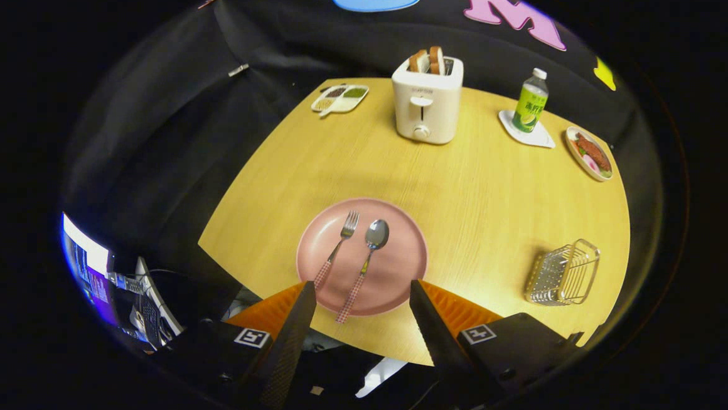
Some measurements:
1. Can you tell how far point 216,276 is from the camera?
about 80.1 centimetres
2. Can you tell how far the desk located at 472,222 is from the camera?
about 30.5 centimetres
3. Can you tell how far point 209,116 is from the camera?
about 60.3 centimetres
4. Can you tell how far point 365,230 is from the camera?
about 33.2 centimetres
5. Can you tell how far point 538,212 is from the camera?
about 27.6 centimetres
